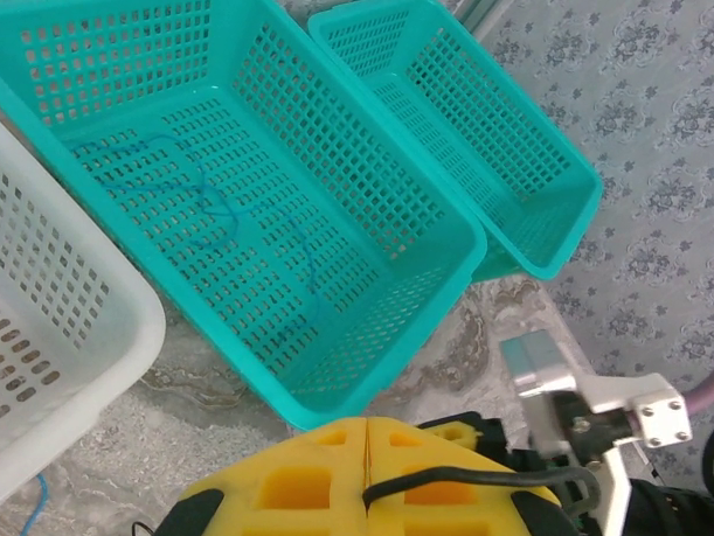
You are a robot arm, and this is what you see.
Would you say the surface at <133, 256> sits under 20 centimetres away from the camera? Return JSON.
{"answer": false}
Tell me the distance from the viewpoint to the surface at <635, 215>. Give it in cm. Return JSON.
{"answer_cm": 56.9}
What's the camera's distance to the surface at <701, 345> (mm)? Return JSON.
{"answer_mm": 543}
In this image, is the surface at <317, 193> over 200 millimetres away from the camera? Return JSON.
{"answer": true}
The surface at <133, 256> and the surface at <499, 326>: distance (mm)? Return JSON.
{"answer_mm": 404}
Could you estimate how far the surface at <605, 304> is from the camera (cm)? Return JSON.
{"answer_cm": 62.1}
